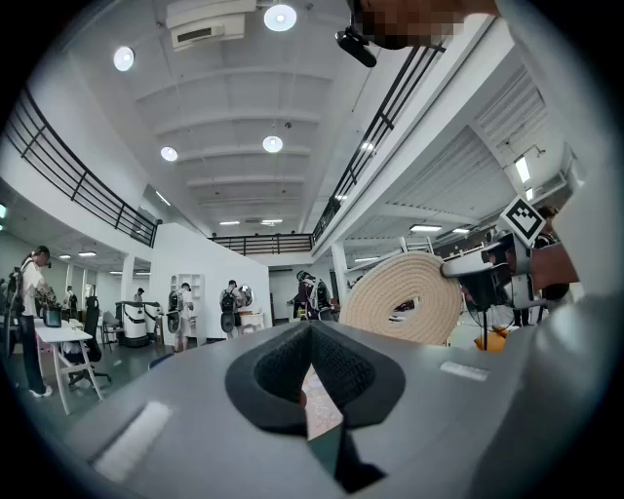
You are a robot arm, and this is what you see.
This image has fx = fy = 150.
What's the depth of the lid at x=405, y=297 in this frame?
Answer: around 8.1 in
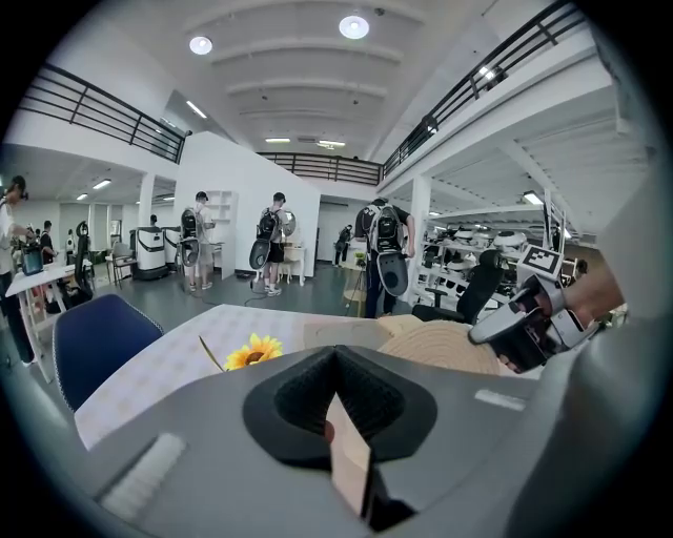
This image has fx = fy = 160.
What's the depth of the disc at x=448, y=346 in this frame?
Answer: around 6.9 in
